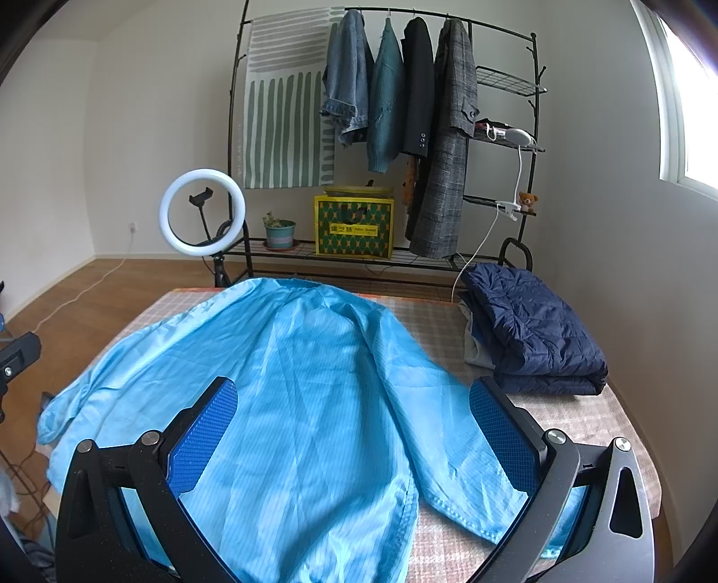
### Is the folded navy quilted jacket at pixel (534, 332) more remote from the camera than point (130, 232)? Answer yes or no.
No.

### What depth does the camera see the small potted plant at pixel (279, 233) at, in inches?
About 49.8 in.

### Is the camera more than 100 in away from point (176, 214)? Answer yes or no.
No.

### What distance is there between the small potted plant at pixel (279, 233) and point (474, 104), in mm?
Around 1020 mm, point to point.

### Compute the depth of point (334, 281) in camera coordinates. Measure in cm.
151.2 cm, roughly.

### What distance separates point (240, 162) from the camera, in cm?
The depth is 113.0 cm.

